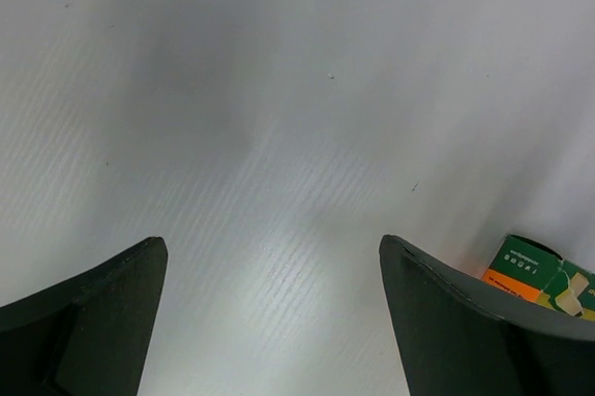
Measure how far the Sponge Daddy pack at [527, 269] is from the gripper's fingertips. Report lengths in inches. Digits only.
8

